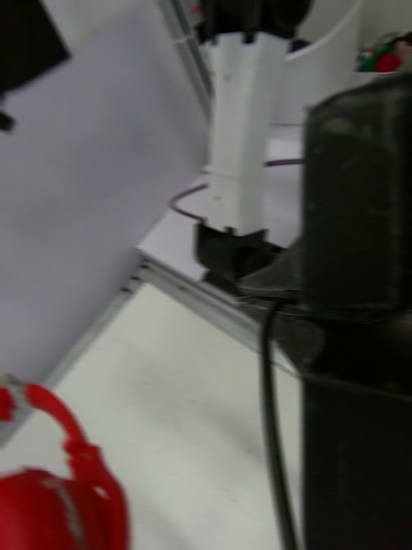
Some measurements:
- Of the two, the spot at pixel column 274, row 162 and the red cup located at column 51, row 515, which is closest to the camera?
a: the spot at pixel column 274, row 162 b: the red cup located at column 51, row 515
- b
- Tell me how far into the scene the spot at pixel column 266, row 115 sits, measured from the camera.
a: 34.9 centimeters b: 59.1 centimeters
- a
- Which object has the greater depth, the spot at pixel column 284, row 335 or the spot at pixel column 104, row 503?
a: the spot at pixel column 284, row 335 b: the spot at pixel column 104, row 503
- b
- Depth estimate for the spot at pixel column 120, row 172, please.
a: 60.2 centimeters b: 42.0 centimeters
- a
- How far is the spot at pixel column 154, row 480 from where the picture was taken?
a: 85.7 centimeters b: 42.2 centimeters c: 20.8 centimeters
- b
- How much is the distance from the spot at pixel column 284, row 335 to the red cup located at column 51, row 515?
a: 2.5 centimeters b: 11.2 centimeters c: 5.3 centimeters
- b
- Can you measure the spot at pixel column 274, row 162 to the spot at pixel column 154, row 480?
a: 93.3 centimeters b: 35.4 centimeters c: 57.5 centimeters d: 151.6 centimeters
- c
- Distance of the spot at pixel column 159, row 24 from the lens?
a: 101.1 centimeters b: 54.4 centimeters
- b
